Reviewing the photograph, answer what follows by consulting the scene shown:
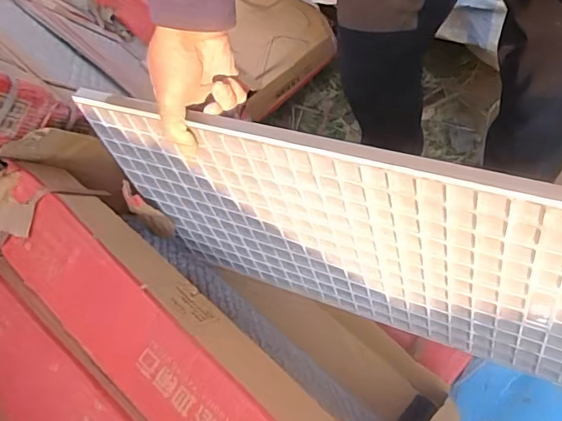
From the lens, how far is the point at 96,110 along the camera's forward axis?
594 millimetres

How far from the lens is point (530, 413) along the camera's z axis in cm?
93.2

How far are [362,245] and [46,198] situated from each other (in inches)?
15.53

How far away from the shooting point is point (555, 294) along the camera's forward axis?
40.4 centimetres

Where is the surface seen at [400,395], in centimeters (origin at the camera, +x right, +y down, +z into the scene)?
(18.6, 28.4, 72.6)

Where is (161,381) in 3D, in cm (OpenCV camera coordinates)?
(-11.6, 17.6, 52.7)

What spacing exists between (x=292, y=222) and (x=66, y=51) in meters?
0.687

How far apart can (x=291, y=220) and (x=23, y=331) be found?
1.062ft

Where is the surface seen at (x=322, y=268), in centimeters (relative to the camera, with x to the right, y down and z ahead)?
(5.5, 7.1, 60.0)

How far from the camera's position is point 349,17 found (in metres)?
0.693

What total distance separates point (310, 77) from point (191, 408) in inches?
38.17

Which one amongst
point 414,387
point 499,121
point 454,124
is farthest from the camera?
point 454,124

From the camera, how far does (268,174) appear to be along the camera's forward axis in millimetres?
503

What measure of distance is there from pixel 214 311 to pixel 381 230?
22.9 cm

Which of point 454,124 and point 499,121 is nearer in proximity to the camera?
point 499,121

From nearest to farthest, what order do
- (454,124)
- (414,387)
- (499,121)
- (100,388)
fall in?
(100,388) < (414,387) < (499,121) < (454,124)

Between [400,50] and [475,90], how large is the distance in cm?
50.5

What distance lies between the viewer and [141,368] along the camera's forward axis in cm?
53.8

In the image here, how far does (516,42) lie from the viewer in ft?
2.187

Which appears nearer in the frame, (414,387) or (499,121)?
(414,387)

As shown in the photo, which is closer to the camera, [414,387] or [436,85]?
[414,387]

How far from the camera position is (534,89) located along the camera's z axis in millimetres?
637

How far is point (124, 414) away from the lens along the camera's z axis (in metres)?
0.524
